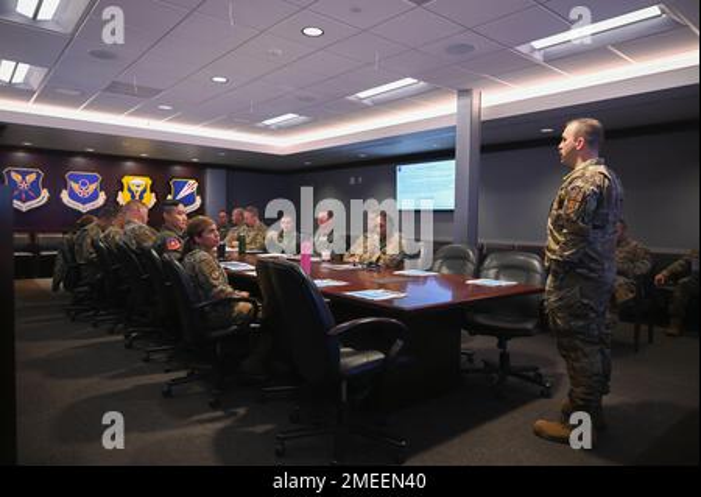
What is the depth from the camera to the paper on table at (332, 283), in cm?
304.1
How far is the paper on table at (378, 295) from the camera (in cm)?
254.1
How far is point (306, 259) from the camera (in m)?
3.436
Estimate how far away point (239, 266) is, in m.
4.051
